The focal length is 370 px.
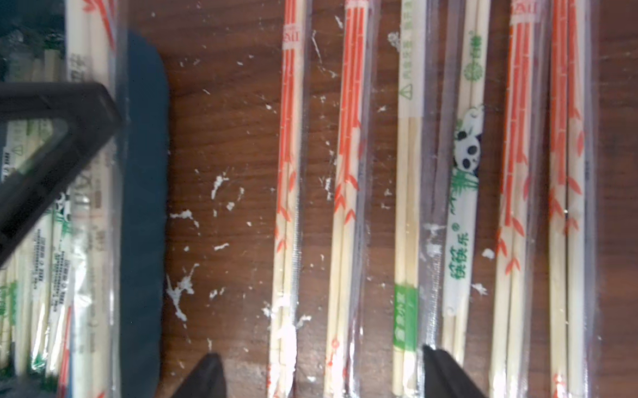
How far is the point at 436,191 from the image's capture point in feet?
0.586

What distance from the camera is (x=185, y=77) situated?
0.724ft

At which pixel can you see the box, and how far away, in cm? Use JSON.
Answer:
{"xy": [145, 154], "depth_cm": 20.1}

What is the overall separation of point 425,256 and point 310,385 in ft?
0.291

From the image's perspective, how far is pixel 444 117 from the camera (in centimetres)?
17.6

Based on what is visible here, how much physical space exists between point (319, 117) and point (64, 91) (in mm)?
118

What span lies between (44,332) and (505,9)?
32.3 centimetres

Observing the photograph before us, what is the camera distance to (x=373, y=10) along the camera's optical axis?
184 millimetres

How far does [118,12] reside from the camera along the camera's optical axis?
0.130 meters

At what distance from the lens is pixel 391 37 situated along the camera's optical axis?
18.5 cm

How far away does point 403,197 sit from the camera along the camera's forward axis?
0.596 ft

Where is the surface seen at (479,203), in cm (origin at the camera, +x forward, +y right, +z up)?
(17.7, 7.5, -0.1)

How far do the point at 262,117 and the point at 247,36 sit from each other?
0.047 metres

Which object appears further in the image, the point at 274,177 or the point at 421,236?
the point at 274,177

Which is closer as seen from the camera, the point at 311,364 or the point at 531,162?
the point at 531,162

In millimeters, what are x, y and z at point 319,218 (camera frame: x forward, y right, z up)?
(198, 0, -9)

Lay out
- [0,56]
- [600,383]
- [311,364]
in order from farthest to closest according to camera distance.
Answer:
1. [0,56]
2. [311,364]
3. [600,383]

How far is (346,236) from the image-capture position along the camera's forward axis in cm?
19.0
